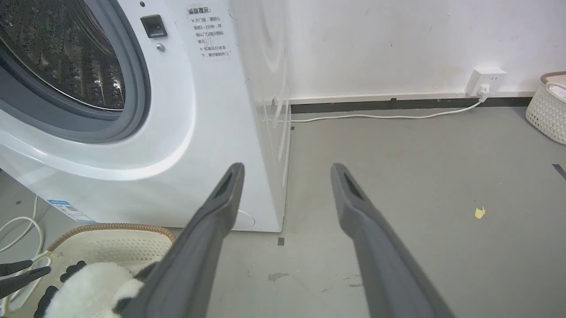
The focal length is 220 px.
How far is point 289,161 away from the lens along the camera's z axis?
72.0 centimetres

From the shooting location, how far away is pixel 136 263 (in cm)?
51.9

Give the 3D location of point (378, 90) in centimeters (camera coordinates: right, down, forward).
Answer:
(35.5, -24.0, 78.7)

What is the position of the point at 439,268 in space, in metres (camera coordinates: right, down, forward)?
(0.342, 0.243, 0.456)

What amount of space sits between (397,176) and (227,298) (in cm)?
54.7

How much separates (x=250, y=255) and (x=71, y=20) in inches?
24.18

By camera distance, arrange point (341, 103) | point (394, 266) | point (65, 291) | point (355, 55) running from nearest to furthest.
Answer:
point (394, 266) < point (65, 291) < point (355, 55) < point (341, 103)

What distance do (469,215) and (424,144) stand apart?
25.3cm

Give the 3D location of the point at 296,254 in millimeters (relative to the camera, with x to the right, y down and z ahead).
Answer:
(37, 233, 513)

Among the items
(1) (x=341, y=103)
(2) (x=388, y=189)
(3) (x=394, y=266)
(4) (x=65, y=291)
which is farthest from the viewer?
(1) (x=341, y=103)

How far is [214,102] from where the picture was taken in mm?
269

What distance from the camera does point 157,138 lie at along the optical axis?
0.353 metres

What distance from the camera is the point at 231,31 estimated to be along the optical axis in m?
0.211

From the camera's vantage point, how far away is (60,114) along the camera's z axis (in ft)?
1.267

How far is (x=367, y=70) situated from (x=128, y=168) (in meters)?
0.747

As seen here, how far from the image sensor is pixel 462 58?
68.3 centimetres

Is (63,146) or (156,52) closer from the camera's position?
(156,52)

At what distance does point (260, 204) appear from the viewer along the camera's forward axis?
43.3cm

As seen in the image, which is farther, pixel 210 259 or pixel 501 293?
pixel 501 293

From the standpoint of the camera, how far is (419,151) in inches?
26.87

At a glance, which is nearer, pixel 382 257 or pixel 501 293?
pixel 382 257

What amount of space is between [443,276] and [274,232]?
384 millimetres

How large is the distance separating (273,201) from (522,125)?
0.912m
